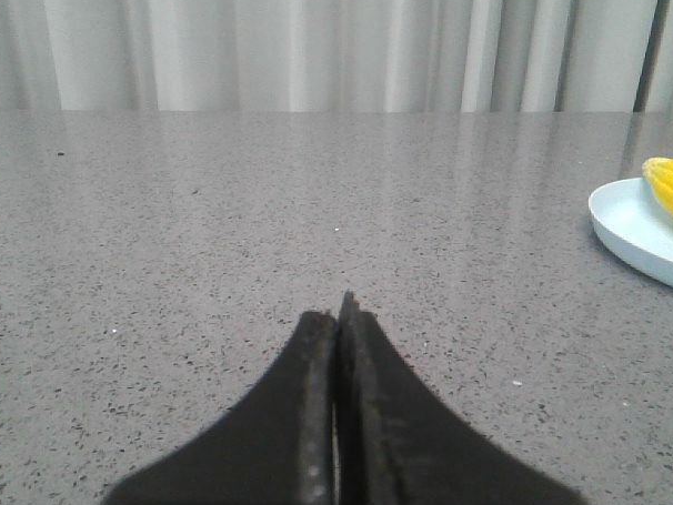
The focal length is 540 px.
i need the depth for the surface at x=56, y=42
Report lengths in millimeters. 680 millimeters from the camera.
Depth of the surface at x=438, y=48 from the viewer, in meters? It's roughly 0.722 meters from the lens.
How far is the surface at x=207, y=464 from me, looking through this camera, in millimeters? Looks like 64 millimeters.
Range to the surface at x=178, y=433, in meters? Maybe 0.213 meters.
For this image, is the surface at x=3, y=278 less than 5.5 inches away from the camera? No.
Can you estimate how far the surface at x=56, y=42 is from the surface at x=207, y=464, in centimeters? My estimate is 75.8 centimeters.
